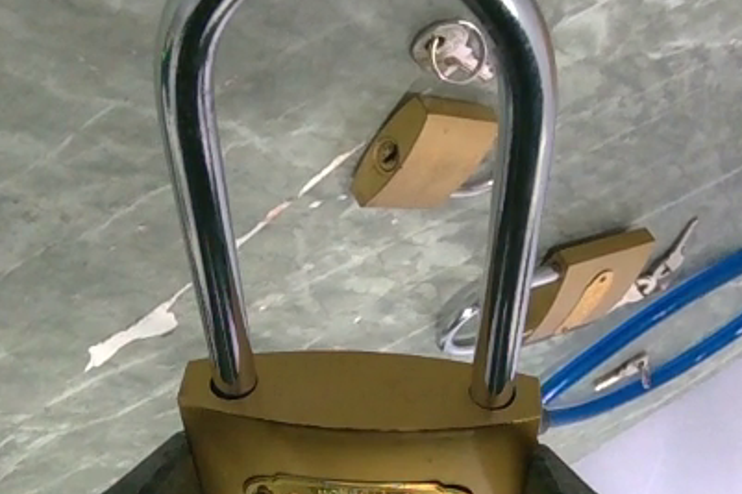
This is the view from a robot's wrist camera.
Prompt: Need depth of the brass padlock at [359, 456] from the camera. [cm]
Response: approximately 12.4 cm

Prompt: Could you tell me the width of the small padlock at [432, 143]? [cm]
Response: approximately 3.7 cm

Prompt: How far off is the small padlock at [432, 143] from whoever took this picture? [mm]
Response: approximately 218 mm

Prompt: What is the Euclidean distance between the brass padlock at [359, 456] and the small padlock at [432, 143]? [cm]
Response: approximately 12.0 cm

